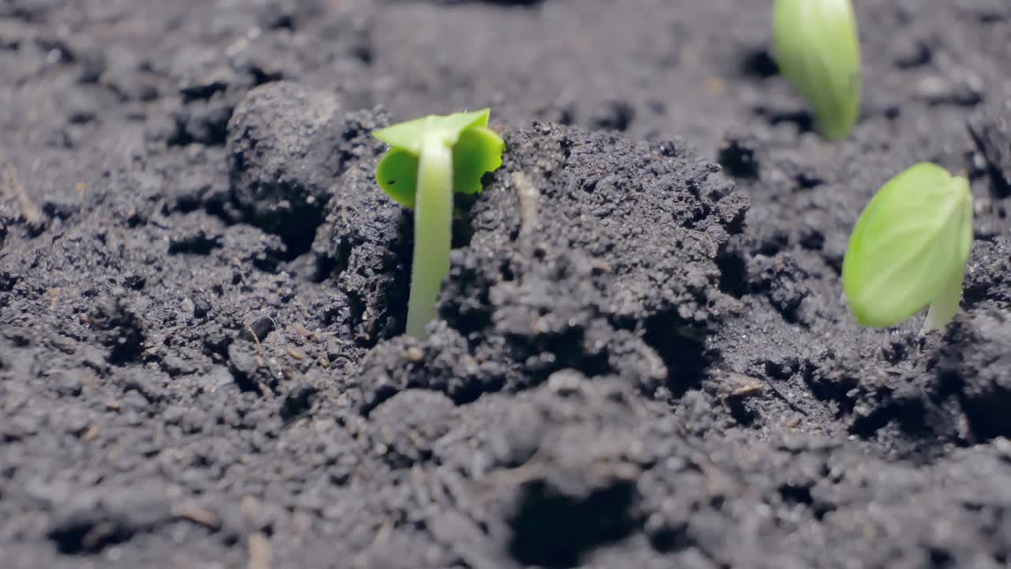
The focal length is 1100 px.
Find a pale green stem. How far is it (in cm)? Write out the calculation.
Position in the image: (430, 232)
Edges: (421, 337), (439, 139)
Size in pixels = √((439 − 421)² + (337 − 139)²) = 199 px
Actual size ≈ 2.6 cm
Depth = focal length × actual size ÷ size in pixels = 1100 × 2.6 ÷ 199 = 14.4 cm
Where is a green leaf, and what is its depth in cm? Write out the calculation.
Position in the image: (909, 247)
Edges: (869, 326), (948, 172)
Size in pixels = √((948 − 869)² + (326 − 172)²) = 173 px
Actual size ≈ 2.2 cm
Depth = focal length × actual size ÷ size in pixels = 1100 × 2.2 ÷ 173 = 14.0 cm
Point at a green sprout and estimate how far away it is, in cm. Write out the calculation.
Position in the image: (433, 190)
Edges: (412, 335), (449, 114)
Size in pixels = √((449 − 412)² + (335 − 114)²) = 224 px
Actual size ≈ 2.9 cm
Depth = focal length × actual size ÷ size in pixels = 1100 × 2.9 ÷ 224 = 14.2 cm
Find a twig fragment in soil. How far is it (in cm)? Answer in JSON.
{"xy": [526, 202], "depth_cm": 14.4}
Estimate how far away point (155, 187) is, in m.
0.183
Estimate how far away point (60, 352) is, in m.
0.152
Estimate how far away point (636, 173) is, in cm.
15.8
